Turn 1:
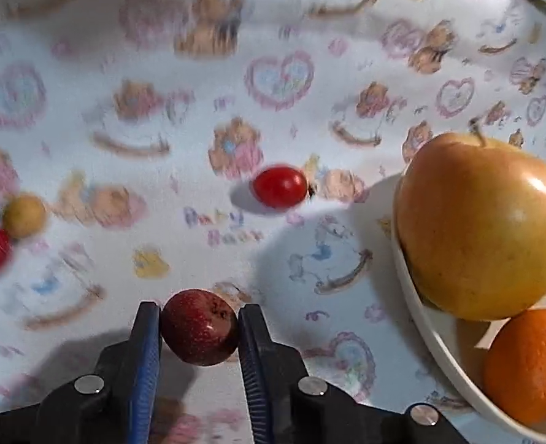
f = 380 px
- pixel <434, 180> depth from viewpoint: 14 cm
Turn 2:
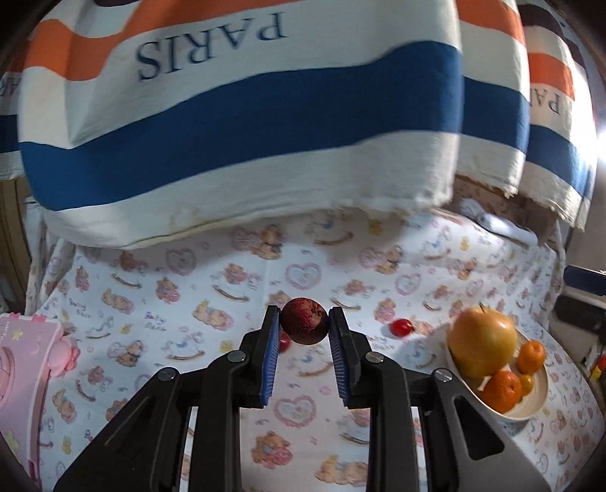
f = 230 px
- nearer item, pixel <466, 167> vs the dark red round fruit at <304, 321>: the dark red round fruit at <304, 321>
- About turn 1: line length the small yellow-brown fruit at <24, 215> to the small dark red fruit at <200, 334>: 11 cm
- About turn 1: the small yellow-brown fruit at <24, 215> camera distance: 15 cm
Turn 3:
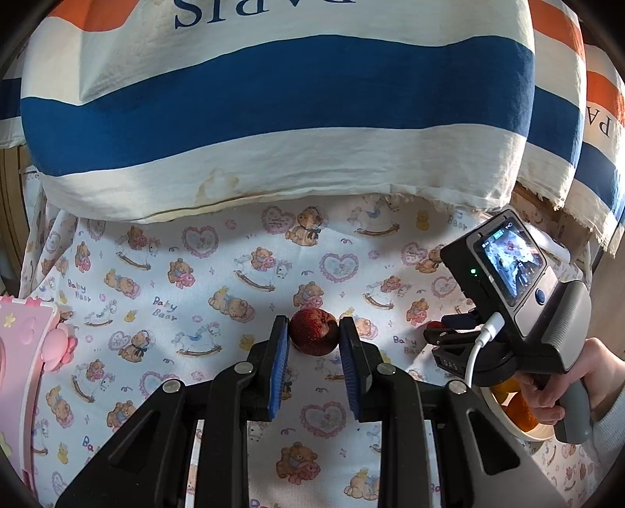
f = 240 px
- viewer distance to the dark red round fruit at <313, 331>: 11 cm
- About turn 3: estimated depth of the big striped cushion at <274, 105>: 11 cm
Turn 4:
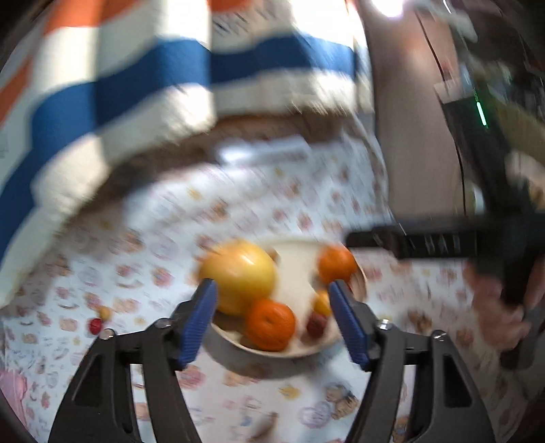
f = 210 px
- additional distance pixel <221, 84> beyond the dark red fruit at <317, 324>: 8 cm
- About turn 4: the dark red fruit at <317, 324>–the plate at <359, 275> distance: 9 cm
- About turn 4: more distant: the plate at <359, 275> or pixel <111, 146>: the plate at <359, 275>
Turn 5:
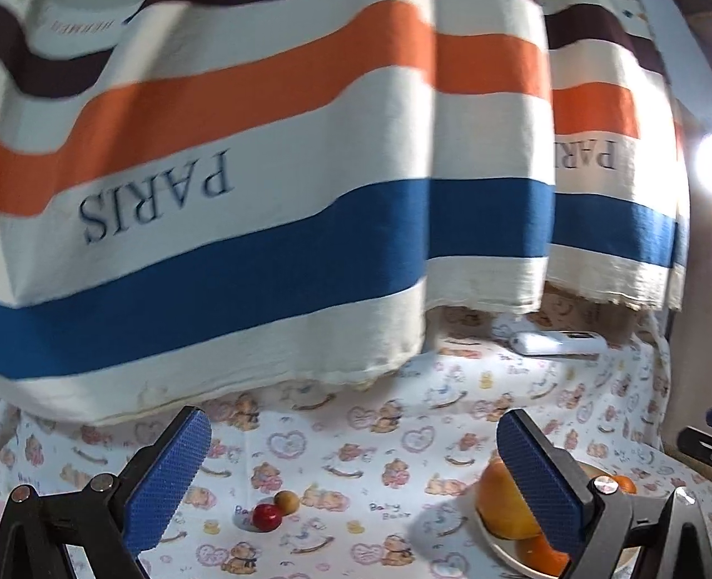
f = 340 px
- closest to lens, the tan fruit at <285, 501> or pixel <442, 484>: the tan fruit at <285, 501>
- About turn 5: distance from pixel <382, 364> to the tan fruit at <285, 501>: 18 cm
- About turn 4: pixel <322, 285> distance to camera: 26 cm
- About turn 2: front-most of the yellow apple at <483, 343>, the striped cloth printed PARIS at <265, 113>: the striped cloth printed PARIS
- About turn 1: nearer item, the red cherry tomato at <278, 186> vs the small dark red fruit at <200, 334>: the small dark red fruit
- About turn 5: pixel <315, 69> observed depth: 21 cm
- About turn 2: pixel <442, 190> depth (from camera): 12 cm
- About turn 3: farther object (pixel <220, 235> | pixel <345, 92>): pixel <220, 235>
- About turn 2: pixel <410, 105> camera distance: 11 cm
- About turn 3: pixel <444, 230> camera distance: 21 cm
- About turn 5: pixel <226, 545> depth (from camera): 21 cm
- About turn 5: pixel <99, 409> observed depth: 19 cm
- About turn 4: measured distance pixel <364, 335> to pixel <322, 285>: 20 cm
